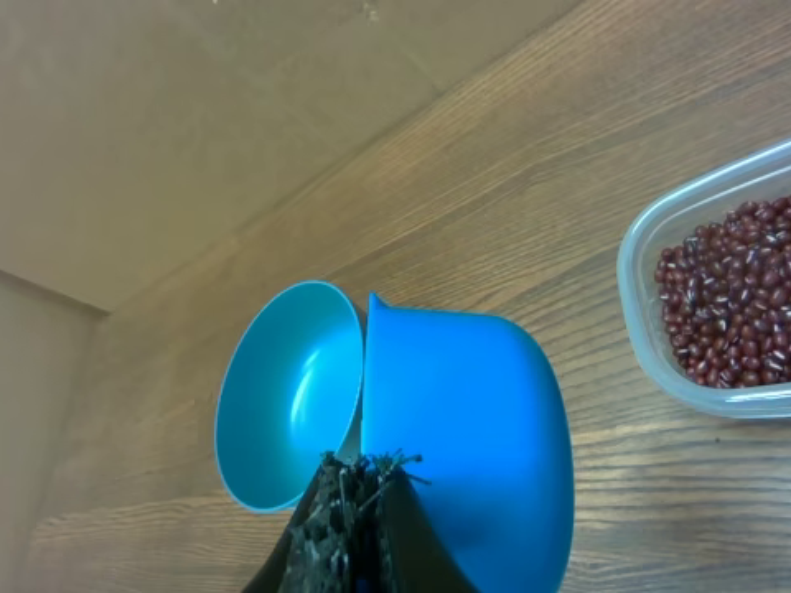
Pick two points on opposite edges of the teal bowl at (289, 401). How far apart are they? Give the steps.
Real size ≈ 16.4 cm
Edge pixels: (281, 508), (296, 286)
Size in pixels = sqrt((296 - 281)^2 + (508 - 286)^2) = 223 px
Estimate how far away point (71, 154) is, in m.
0.656
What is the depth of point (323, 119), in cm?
59.9
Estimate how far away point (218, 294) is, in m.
0.742
